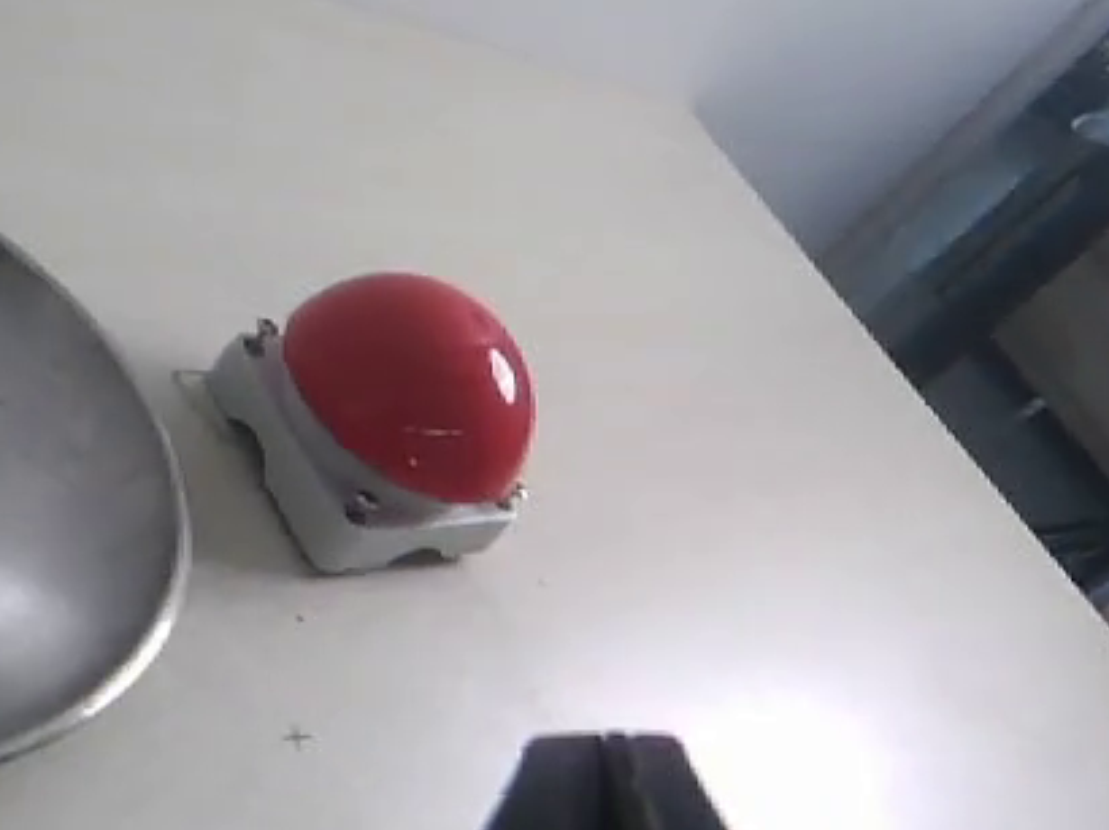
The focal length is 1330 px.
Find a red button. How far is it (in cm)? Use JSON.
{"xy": [407, 371], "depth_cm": 42.0}
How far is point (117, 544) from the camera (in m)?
0.360
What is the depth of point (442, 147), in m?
0.708
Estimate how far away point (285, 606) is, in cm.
40.5
